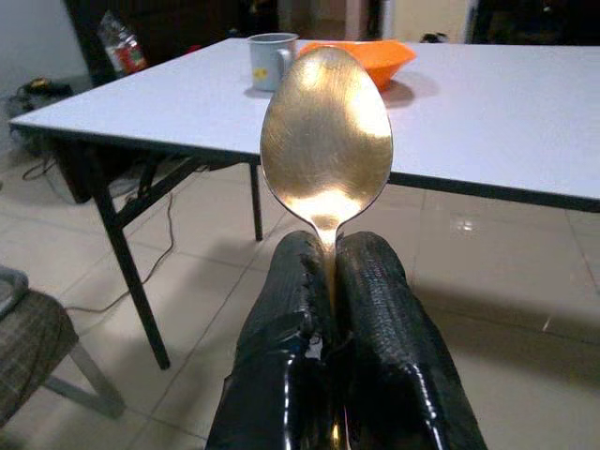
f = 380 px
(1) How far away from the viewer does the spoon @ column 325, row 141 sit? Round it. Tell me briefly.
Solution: Depth: 11cm.
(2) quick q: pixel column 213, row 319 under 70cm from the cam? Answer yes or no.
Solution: No
